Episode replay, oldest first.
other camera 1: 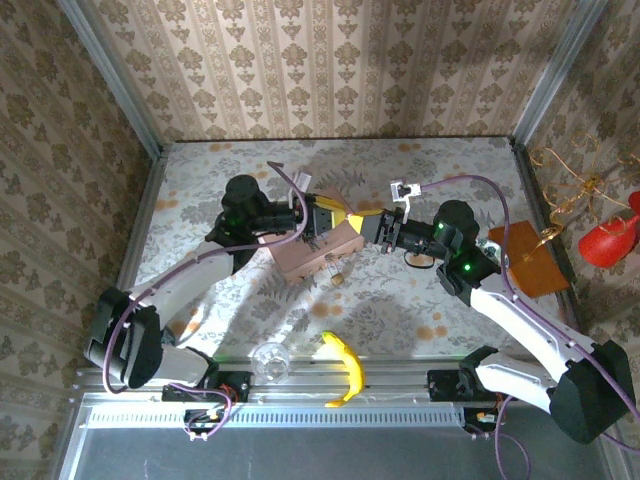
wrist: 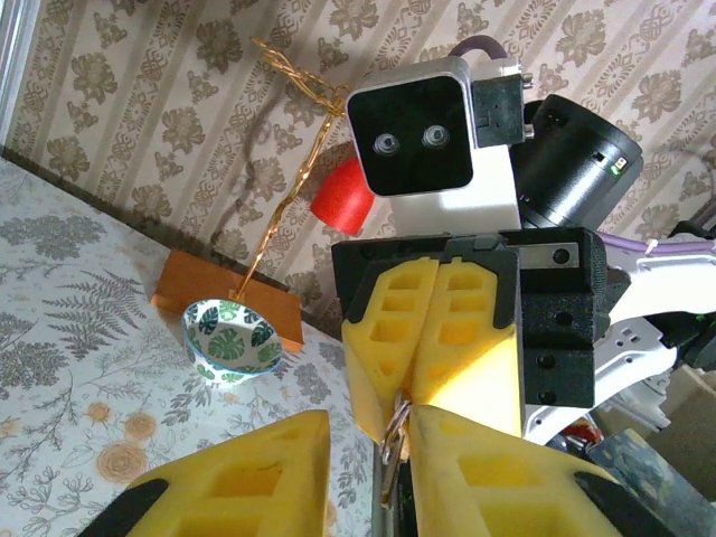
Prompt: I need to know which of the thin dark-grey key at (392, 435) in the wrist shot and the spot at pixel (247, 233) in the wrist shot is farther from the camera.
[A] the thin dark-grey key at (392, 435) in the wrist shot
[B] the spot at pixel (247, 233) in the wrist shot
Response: [B]

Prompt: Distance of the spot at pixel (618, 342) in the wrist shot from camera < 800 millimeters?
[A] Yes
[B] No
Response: [A]

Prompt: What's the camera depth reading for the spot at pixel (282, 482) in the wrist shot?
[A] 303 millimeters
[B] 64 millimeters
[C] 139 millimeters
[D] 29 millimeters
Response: [B]

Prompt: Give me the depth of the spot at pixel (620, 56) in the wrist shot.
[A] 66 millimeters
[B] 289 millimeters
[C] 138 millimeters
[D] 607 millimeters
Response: [D]

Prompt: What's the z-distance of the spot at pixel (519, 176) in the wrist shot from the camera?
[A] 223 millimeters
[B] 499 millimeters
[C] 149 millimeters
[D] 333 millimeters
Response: [A]

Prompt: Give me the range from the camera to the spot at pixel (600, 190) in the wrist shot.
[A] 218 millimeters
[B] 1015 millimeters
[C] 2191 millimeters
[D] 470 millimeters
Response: [A]

